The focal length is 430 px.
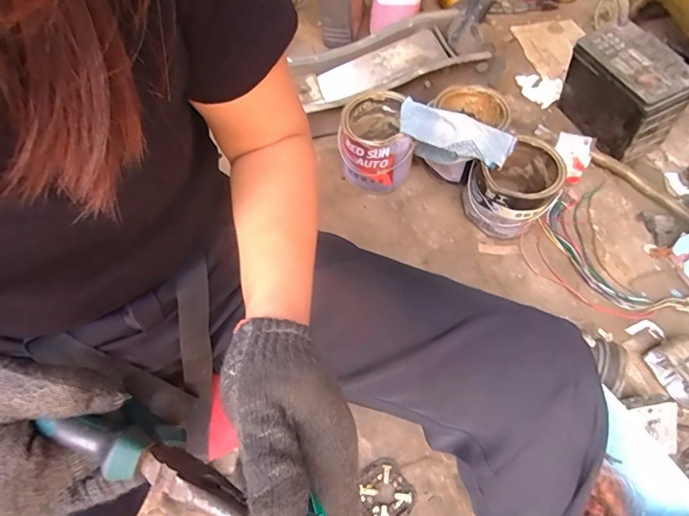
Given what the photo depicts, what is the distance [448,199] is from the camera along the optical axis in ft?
3.240

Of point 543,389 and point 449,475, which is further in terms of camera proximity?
point 449,475

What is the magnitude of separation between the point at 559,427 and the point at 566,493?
0.288 feet

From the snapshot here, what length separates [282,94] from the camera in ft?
1.137

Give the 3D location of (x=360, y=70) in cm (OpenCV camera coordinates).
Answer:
(4.3, -48.6, 112.0)

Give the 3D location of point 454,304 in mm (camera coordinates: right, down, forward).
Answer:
(109, 46, 426)

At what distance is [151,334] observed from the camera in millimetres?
409

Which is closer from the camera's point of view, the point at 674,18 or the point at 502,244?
the point at 502,244

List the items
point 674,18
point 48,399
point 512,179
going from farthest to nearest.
point 674,18
point 512,179
point 48,399

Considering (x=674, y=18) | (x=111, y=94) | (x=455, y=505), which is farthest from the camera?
(x=674, y=18)

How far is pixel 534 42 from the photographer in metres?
1.282

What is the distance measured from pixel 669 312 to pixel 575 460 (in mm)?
624

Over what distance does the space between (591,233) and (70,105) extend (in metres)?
0.991

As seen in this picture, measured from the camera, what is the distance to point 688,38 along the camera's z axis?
3.438ft

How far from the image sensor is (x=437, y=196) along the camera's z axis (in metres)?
0.985

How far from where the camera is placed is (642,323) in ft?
2.682

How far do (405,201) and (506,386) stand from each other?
656 mm

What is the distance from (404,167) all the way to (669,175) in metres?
0.639

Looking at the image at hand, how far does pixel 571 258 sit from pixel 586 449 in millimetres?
604

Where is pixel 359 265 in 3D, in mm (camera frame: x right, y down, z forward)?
(17, 8, 488)

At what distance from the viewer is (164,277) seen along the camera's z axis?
0.399m

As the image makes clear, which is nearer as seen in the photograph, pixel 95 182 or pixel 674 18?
pixel 95 182

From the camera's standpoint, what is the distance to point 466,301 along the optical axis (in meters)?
0.424
